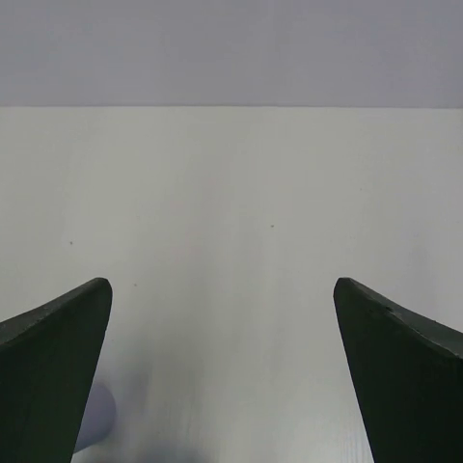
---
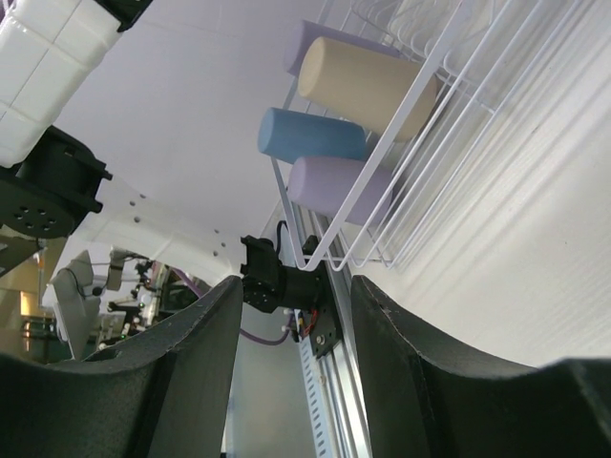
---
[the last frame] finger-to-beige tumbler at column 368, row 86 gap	28 centimetres
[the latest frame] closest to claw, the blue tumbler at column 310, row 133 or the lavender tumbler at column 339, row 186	the lavender tumbler
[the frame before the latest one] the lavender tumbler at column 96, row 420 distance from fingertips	30 centimetres
